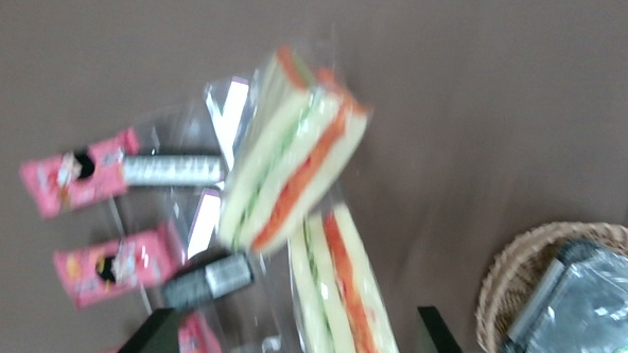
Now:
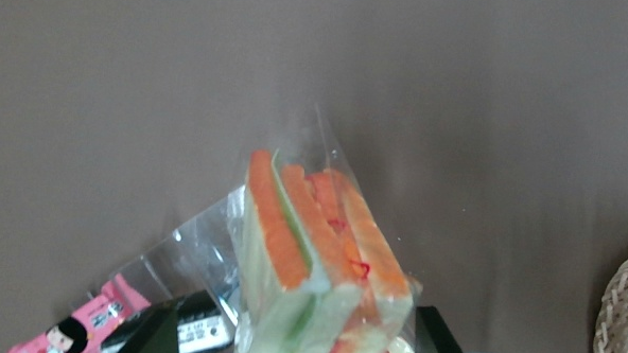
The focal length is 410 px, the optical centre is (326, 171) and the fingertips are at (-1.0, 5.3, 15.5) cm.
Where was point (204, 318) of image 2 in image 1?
[206, 156]
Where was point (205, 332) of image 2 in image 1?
[204, 168]
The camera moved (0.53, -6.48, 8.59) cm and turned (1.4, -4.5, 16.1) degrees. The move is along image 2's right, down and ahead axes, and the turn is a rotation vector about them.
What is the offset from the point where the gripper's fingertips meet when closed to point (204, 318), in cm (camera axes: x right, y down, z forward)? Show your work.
Match in image 1: (206, 156)
Lens distortion: small
Corrected for the turn = (206, 156) rotated by (-1.4, 4.5, -16.1) degrees = (242, 195)
Disparity in y = 195 − 318 = -123 px
Pixels from centre = 195 − 171 = 24 px
Depth = (focal length × move down − pixels from centre × move ahead) ÷ disparity = (410 × (-6.48) − 24 × 8.59) ÷ (-123) = (-2656.8 − 206.16) ÷ (-123) = -2862.96 ÷ (-123) = 23.3 cm
Right of the camera = (x − centre x) × depth ÷ focal length = (204 − 326) × 23.3 ÷ 410 = -6.9 cm
Down from the camera = (y − centre y) × depth ÷ focal length = (318 − 171) × 23.3 ÷ 410 = 8.4 cm
Offset = (right, down, depth) − fingertips = (-6.9, 8.4, 23.3) − (-1.0, 5.3, 15.5) = (-5.9, 3.1, 7.8) cm
Is that point where the fingertips would close? no
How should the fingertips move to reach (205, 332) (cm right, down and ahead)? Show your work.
Match in image 1: (204, 168)
Lens distortion: small
Corrected for the turn = (204, 168) rotated by (-1.4, 4.5, -16.1) degrees = (243, 207)
Disparity in y = 207 − 332 = -125 px
Pixels from centre = 207 − 171 = 36 px
Depth = (focal length × move down − pixels from centre × move ahead) ÷ disparity = (410 × (-6.48) − 36 × 8.59) ÷ (-125) = (-2656.8 − 309.24) ÷ (-125) = -2966.04 ÷ (-125) = 23.7 cm
Right of the camera = (x − centre x) × depth ÷ focal length = (205 − 326) × 23.7 ÷ 410 = -7.0 cm
Down from the camera = (y − centre y) × depth ÷ focal length = (332 − 171) × 23.7 ÷ 410 = 9.3 cm
Offset = (right, down, depth) − fingertips = (-7.0, 9.3, 23.7) − (-1.0, 5.3, 15.5) = (-6.0, 4.0, 8.2) cm
Is that point where the fingertips would close? no
